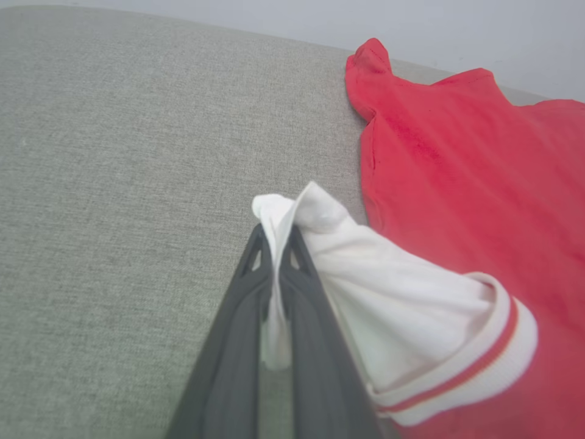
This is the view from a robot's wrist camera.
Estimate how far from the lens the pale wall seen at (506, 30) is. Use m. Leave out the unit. 0.49
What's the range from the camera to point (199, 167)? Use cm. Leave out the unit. 19
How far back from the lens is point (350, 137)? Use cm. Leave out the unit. 24
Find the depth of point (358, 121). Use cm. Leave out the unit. 25
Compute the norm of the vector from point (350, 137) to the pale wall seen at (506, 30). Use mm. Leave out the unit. 486
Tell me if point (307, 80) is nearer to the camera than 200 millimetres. no
